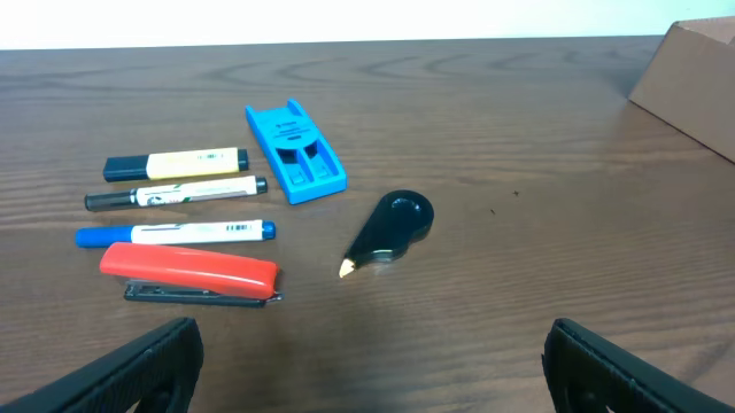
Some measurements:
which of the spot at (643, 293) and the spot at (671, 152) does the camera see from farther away spot at (671, 152)
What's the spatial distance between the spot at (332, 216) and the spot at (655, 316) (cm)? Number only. 25.0
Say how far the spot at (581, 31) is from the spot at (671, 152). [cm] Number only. 36.9
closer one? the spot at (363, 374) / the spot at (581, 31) spot at (363, 374)
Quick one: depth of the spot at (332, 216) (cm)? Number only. 31.2
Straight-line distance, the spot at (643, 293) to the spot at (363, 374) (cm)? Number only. 21.8
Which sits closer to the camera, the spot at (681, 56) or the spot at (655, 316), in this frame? spot at (655, 316)
